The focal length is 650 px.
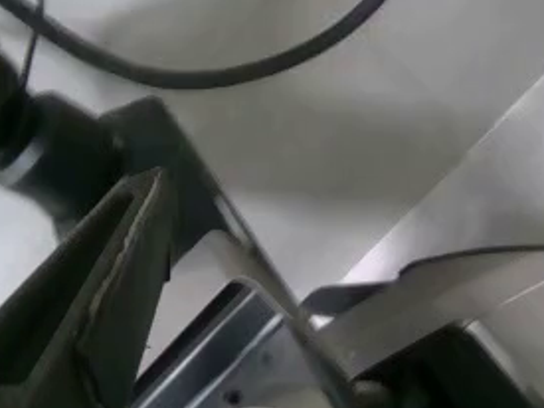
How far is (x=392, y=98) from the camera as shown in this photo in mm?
804

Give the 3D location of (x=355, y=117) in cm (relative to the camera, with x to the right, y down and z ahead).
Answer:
(10.7, -10.9, 81.0)

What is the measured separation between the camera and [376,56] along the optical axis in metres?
0.756

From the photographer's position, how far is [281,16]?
2.248ft

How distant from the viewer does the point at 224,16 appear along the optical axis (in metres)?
0.669

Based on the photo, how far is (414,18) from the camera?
2.402ft

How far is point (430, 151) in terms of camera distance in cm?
88.5

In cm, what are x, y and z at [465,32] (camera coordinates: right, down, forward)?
(23.8, -21.1, 76.4)

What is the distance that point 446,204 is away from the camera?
911mm

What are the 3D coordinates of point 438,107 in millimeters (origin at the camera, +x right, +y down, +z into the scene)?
(221, -128, 833)

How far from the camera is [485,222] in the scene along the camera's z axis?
85.1 cm

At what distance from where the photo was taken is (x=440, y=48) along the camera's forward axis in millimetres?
770
